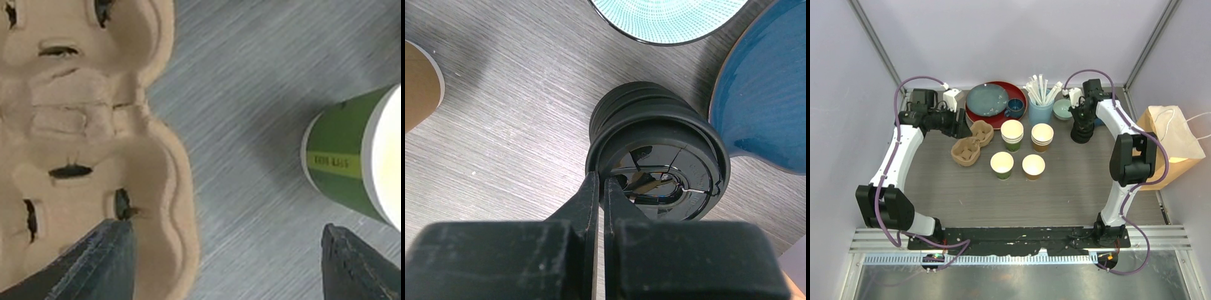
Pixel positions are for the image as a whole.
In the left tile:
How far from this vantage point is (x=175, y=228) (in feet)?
0.926

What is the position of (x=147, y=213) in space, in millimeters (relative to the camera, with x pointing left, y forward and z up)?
(26, 293, -31)

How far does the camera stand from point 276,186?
372 mm

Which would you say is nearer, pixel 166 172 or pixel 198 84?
pixel 166 172

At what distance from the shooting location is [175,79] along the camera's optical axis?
355mm

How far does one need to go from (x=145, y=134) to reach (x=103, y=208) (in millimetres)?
56

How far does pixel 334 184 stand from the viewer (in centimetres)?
32.9

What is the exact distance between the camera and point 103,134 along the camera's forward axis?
0.850ft

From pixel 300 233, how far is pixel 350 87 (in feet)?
0.329

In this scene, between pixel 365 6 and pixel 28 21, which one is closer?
pixel 28 21

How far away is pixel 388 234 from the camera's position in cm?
39.3

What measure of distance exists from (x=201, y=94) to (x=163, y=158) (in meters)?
0.088

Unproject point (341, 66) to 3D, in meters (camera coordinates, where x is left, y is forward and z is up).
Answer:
(-0.092, 0.383, 0.054)

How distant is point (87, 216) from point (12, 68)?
82 millimetres

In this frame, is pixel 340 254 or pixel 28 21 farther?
pixel 28 21

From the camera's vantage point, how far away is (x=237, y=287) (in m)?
0.367

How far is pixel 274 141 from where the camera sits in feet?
1.220
